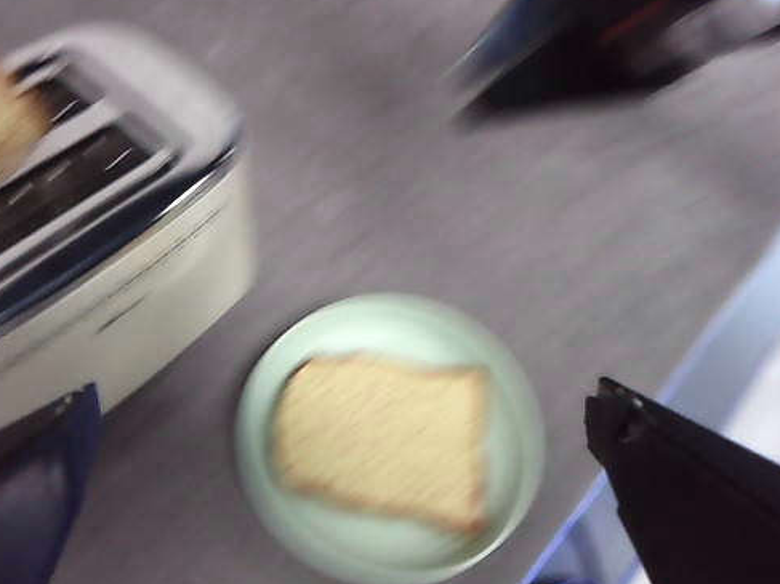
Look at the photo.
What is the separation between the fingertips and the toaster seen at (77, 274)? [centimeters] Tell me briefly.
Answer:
roughly 26.9 centimetres
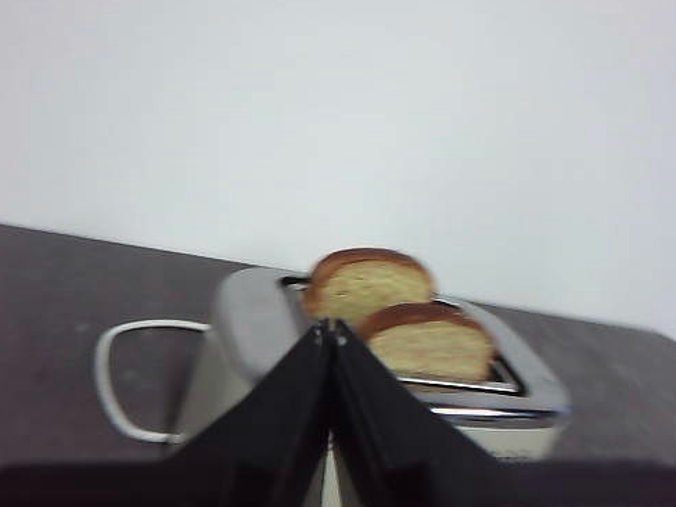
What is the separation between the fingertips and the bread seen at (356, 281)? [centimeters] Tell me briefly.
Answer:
roughly 32.5 centimetres
